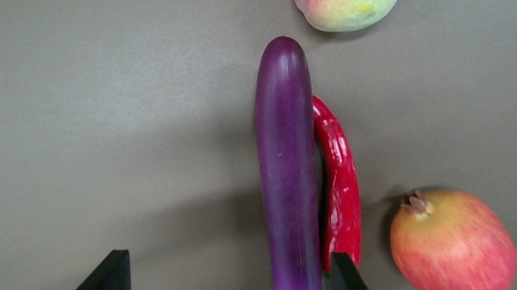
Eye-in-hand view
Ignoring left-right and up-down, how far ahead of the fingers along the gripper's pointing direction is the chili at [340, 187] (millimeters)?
87 mm.
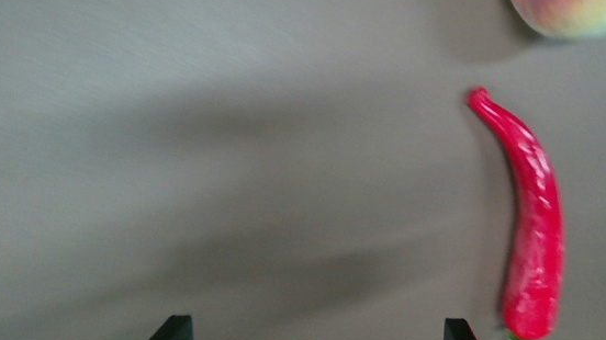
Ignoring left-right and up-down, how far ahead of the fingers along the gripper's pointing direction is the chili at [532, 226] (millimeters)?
90 mm.
